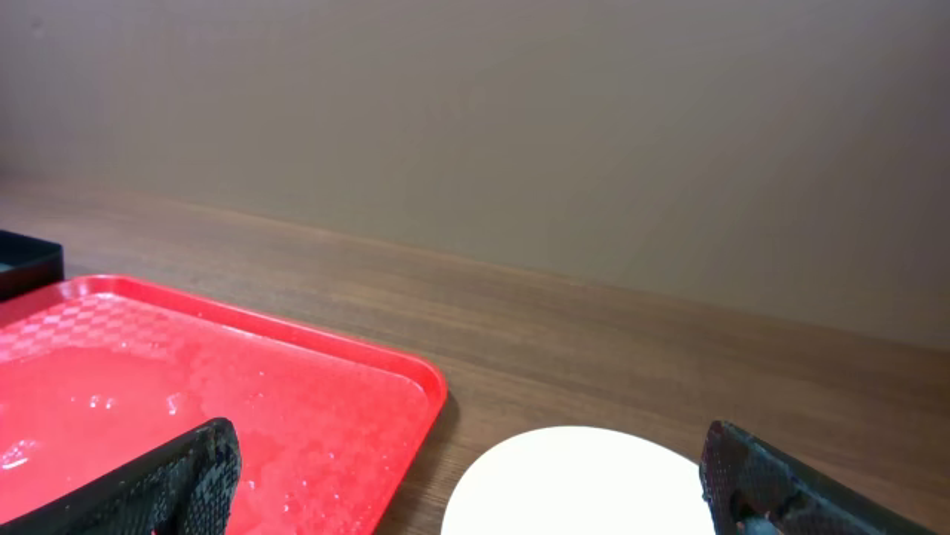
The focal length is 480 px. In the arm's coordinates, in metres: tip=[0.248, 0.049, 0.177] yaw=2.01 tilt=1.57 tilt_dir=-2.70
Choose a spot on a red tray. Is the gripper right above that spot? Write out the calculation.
Red tray: pixel (137, 358)
Where the gripper would land: below the image
Offset right in the image ≈ -0.256 m
Offset up in the image ≈ 0.248 m
Image right, in the arm's axes = (cos(yaw), sin(yaw)) = (cos(2.01), sin(2.01)) = (-0.425, 0.905)
Image up, in the arm's axes = (-sin(yaw), cos(yaw)) = (-0.905, -0.425)
Move = offset right · image right + offset up · image up = -0.256 · (-0.425, 0.905) + 0.248 · (-0.905, -0.425) = (-0.116, -0.337) m
Target = tip + move = (0.248, 0.049) + (-0.116, -0.337) = (0.132, -0.288) m
Distance to move = √((-0.116)² + (-0.337)²) = 0.356 m
Lined up (within 0.02 m)? 0.356 ≥ 0.02, so no
